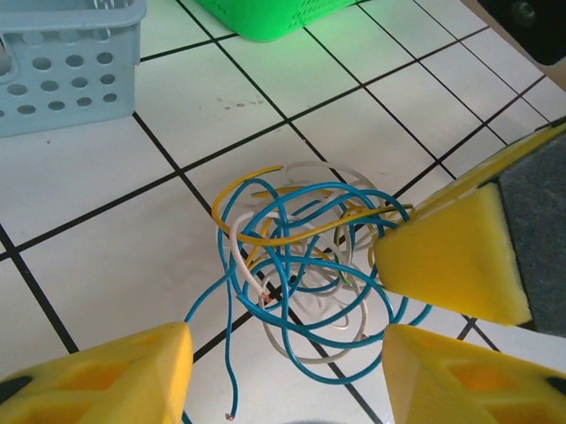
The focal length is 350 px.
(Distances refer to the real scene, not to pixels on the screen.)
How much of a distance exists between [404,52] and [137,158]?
311mm

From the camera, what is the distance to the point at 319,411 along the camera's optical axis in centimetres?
18.6

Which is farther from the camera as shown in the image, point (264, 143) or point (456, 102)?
point (456, 102)

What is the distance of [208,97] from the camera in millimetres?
266

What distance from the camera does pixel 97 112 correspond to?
8.62 inches

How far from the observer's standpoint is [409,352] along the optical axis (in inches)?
3.01

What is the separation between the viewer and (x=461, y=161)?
0.321 metres

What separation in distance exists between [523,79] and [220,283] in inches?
18.22

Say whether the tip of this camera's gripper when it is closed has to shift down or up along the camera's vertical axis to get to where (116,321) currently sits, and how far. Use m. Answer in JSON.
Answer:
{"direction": "down", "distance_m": 0.021}

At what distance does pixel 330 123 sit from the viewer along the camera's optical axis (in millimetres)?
293

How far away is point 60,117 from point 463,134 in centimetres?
34.1

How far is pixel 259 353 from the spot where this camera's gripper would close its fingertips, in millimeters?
107

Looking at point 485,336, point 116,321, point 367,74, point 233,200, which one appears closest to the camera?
point 116,321

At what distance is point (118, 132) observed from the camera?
22.9cm

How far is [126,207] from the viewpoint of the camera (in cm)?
20.7

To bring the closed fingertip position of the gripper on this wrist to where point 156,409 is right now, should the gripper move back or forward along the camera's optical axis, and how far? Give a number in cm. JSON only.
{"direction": "back", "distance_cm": 2.5}

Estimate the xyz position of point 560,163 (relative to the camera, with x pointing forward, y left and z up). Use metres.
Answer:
(0.077, -0.062, 0.011)

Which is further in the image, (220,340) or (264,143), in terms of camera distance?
(264,143)

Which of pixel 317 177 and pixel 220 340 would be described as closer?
pixel 220 340

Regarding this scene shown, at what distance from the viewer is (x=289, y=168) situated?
0.253m

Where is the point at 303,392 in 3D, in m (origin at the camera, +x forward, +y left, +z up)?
(0.188, -0.012, -0.097)

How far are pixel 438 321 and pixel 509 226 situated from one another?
0.580ft

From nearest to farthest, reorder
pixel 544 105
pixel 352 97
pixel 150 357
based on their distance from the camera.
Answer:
pixel 150 357
pixel 352 97
pixel 544 105

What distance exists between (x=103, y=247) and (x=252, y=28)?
0.714ft

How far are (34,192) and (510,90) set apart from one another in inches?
19.11

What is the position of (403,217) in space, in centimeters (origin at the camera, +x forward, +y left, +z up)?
(10.5, -3.7, -0.1)

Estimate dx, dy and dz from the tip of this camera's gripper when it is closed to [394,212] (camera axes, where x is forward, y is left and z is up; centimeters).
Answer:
(1.9, -3.5, 3.5)
